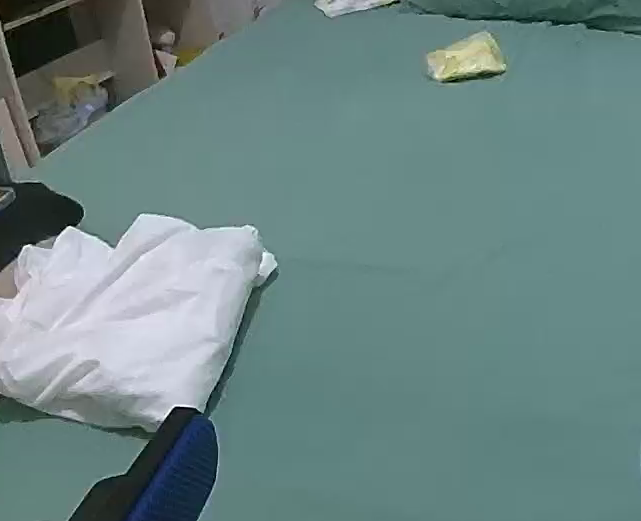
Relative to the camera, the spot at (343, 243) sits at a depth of 57 cm.
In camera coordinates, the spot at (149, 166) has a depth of 79 cm.
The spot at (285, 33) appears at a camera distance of 126 cm.
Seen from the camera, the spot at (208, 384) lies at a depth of 42 cm.
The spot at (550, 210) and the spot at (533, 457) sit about 28 cm from each other.
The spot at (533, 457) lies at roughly 34 cm from the camera.
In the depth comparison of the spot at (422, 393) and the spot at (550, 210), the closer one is the spot at (422, 393).
